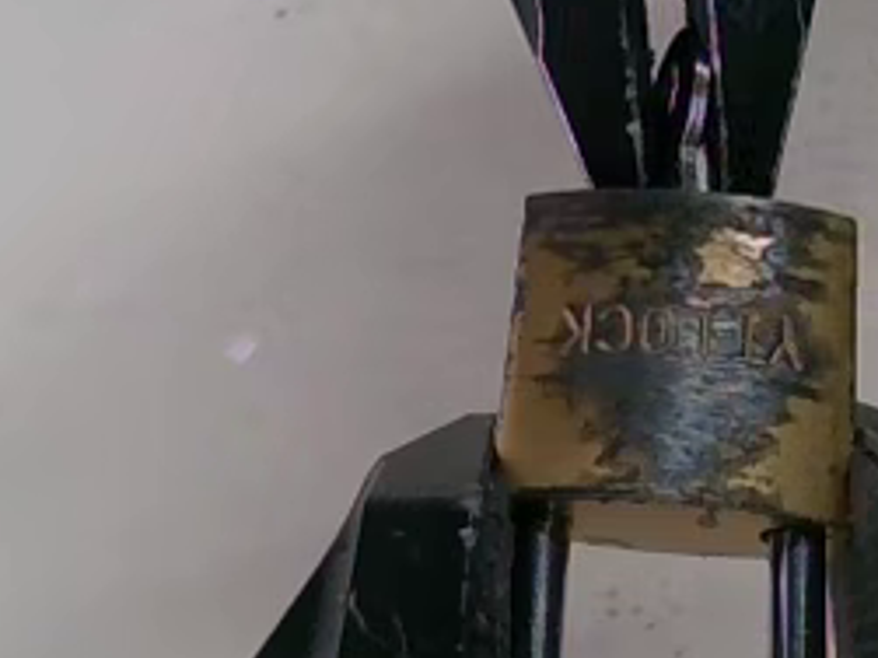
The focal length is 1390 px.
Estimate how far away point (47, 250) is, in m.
0.256
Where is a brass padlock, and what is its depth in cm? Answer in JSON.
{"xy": [683, 344], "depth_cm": 8.6}
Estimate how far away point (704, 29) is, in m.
0.097
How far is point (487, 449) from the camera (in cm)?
9.2
